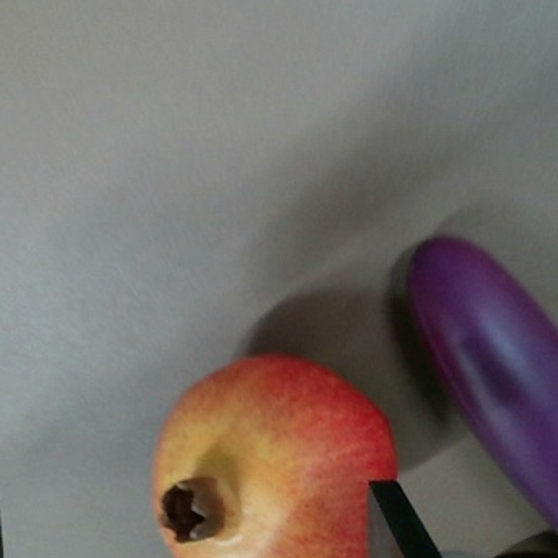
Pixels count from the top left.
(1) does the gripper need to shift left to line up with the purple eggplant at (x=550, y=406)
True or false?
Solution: false
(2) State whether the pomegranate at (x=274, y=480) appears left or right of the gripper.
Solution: right
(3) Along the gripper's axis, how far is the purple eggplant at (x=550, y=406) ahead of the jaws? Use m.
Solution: 0.009 m
